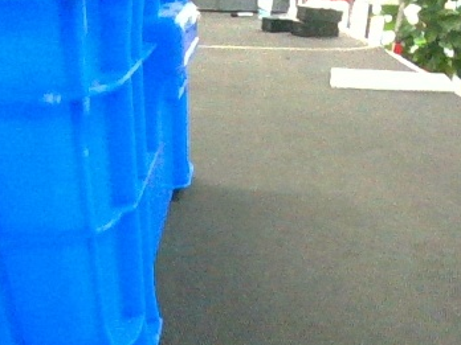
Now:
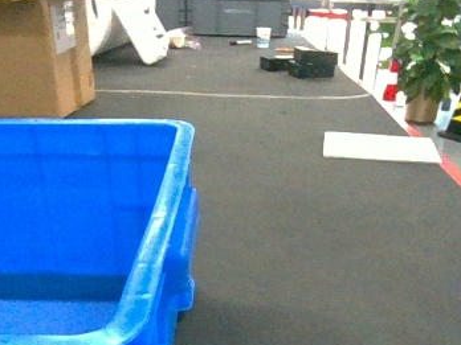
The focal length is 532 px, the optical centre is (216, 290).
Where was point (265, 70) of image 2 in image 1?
[267, 31]
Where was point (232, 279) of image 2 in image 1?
[234, 172]
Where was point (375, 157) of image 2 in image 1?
[386, 88]
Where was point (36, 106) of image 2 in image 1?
hidden
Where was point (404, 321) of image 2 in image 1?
[430, 205]
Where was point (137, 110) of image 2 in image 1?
hidden
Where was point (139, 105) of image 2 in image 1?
hidden
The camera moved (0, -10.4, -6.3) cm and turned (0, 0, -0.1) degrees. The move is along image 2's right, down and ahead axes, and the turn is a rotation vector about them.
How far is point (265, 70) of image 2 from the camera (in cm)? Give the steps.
In image 1: (267, 31)
Lens distortion: small
Corrected for the turn = (267, 31) rotated by (0, 0, 0.1) degrees = (267, 31)
Disparity in y = 31 - 70 = -39 px
Pixels from centre = 31 - 290 = -259 px
Depth = (focal length × move down - pixels from centre × move ahead) / disparity = (532 × (-10.4) - (-259) × (-6.3)) / (-39) = (-5532.8 - 1631.7) / (-39) = -7164.5 / (-39) = 183.7 cm
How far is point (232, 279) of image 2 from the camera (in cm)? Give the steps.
In image 1: (234, 172)
Lens distortion: small
Corrected for the turn = (234, 172) rotated by (0, 0, 0.1) degrees = (234, 172)
Disparity in y = 172 - 279 = -107 px
Pixels from centre = 172 - 290 = -118 px
Depth = (focal length × move down - pixels from centre × move ahead) / disparity = (532 × (-10.4) - (-118) × (-6.3)) / (-107) = (-5532.8 - 743.4) / (-107) = -6276.2 / (-107) = 58.7 cm
